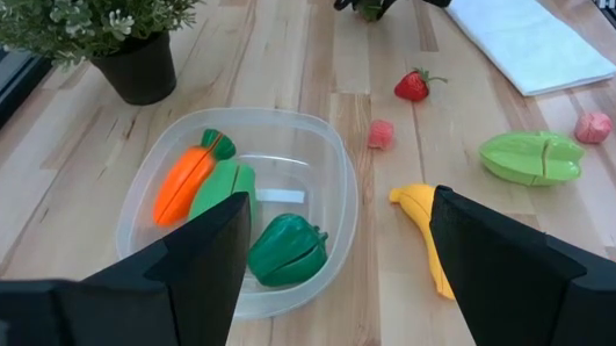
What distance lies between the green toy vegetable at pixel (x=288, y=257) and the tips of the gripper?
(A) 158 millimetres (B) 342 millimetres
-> (A) 158 millimetres
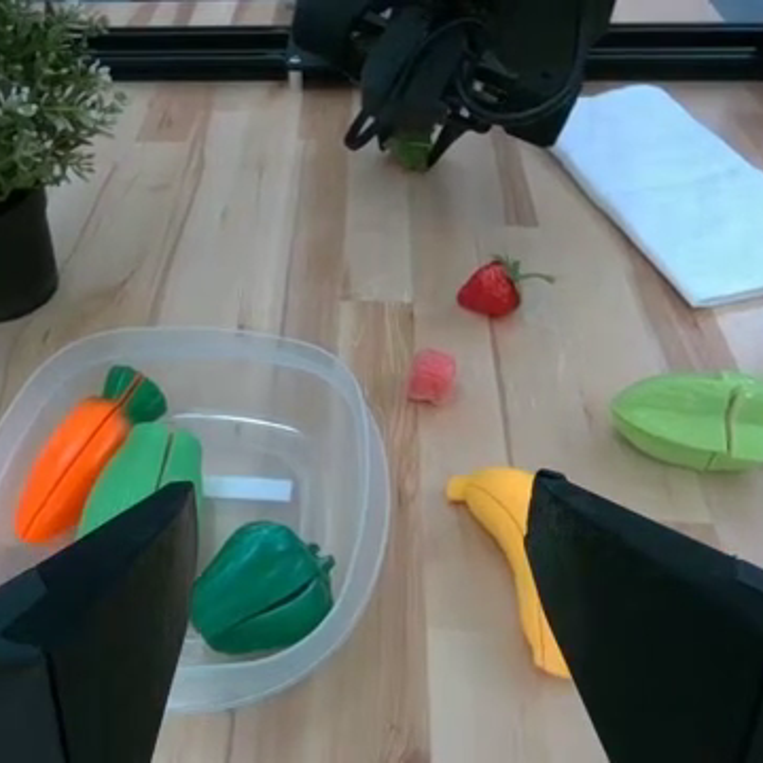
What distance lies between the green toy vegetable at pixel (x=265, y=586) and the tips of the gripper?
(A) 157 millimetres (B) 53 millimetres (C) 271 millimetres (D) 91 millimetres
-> (A) 157 millimetres
